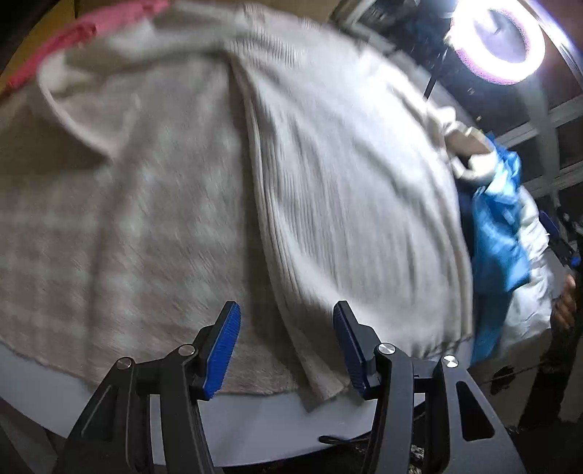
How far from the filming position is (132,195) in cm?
14.5

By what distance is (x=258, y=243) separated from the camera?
173 millimetres

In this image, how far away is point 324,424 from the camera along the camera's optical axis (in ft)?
0.506

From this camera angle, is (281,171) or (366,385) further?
(281,171)

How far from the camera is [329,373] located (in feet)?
0.516

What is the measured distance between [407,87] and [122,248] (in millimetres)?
538

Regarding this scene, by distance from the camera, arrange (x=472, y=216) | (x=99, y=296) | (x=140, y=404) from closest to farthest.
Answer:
(x=140, y=404), (x=99, y=296), (x=472, y=216)

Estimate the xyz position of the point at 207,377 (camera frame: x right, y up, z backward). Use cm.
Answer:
(-3.0, -4.9, -6.8)

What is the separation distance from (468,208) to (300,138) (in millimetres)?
312

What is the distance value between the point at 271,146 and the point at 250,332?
15.3cm

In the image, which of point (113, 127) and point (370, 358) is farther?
point (113, 127)

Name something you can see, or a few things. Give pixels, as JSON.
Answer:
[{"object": "blue garment", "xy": [499, 233]}, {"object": "ring light", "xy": [499, 40]}, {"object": "pink garment", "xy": [73, 40]}, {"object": "pale checked cloth", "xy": [109, 226]}, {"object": "cream ribbed knit sweater", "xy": [346, 190]}]

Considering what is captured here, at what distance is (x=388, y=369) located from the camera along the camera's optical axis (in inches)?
2.63

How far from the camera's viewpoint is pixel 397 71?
1.132 feet

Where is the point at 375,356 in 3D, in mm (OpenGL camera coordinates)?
(34, -44, -76)

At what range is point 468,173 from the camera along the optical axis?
30.3 cm

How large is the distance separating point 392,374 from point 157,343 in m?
0.151

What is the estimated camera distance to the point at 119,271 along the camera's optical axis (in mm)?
132
